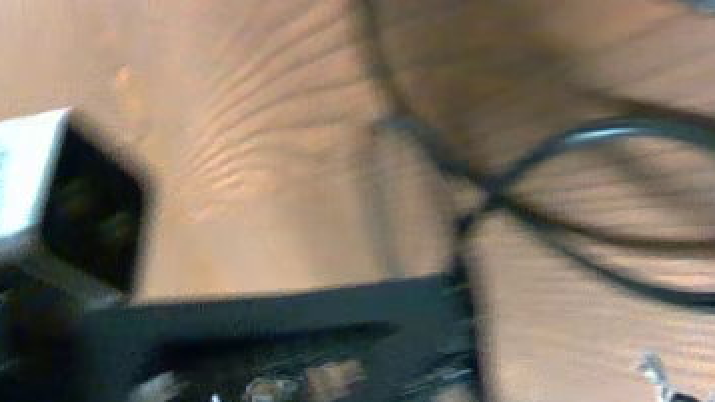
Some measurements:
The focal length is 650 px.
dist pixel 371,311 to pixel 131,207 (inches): 3.4
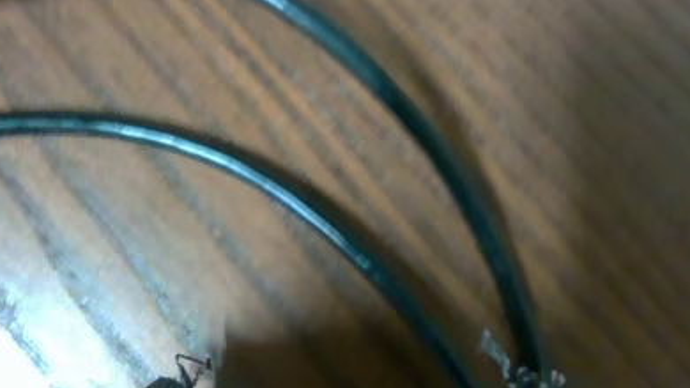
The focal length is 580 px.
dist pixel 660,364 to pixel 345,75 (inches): 3.4
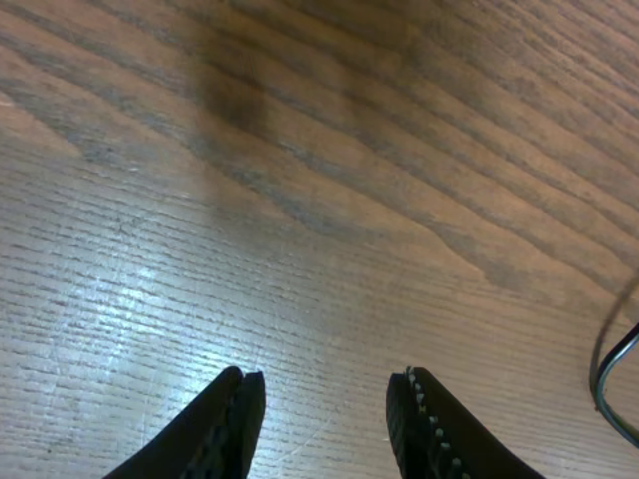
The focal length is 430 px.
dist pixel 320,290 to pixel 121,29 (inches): 4.4
